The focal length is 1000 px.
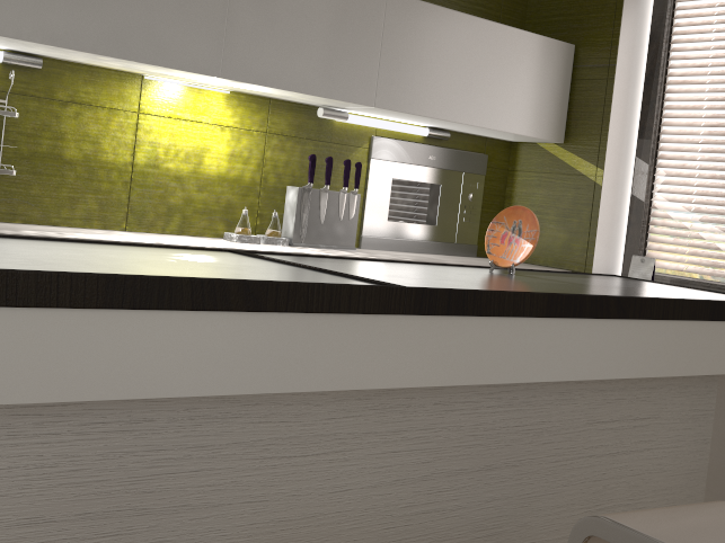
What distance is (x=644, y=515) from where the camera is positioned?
195 cm

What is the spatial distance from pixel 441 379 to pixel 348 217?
1.95 m

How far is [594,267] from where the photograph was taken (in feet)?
13.8

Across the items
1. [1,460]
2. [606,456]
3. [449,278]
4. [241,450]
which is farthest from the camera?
[606,456]

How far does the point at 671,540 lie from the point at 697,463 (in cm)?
122

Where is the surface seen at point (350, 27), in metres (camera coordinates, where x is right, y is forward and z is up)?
(-0.04, 3.55, 0.87)

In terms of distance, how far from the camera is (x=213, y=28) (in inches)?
127

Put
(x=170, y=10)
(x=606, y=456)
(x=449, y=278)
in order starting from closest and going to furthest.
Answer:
(x=449, y=278), (x=606, y=456), (x=170, y=10)

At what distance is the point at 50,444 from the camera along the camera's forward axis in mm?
1741

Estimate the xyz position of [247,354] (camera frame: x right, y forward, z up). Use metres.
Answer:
(-0.19, 1.71, -0.14)

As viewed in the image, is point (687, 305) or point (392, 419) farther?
point (687, 305)

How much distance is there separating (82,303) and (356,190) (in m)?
2.42

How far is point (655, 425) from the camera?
2802mm

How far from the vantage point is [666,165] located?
414 centimetres

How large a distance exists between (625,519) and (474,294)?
518mm

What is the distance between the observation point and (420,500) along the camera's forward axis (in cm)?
228

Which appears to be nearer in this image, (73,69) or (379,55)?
(73,69)

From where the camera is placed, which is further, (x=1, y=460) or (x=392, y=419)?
(x=392, y=419)

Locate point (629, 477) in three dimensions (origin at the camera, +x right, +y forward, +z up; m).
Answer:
(0.74, 2.76, -0.57)

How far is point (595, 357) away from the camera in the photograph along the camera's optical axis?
7.49 ft

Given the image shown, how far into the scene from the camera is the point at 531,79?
4.14 metres

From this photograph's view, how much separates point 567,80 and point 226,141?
1.55 m

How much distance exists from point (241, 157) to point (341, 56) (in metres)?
0.54
